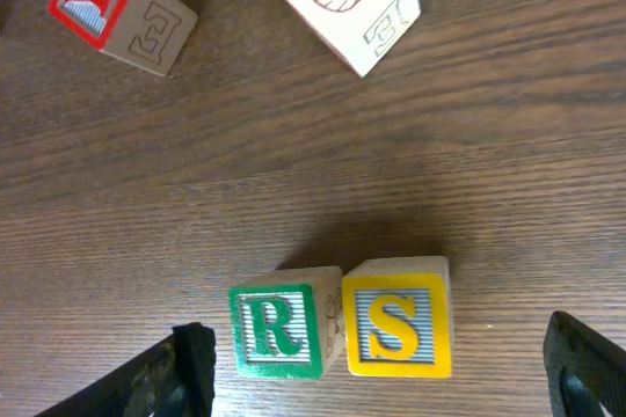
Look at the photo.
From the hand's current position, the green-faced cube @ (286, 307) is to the left.
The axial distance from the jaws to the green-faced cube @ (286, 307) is 21 mm.
